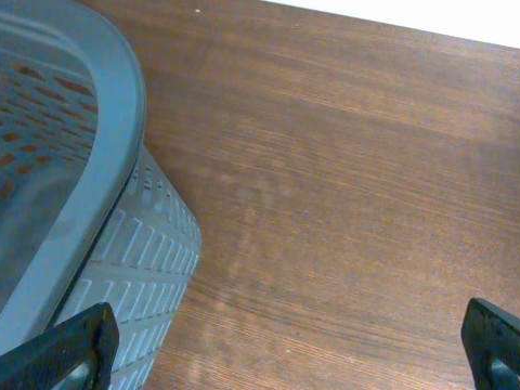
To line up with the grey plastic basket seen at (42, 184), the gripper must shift left.
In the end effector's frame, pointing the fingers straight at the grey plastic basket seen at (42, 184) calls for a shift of 29.3 cm left and 9.6 cm down.
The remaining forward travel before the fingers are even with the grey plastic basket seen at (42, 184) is 30.1 cm.
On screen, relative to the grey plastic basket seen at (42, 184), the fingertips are lower.
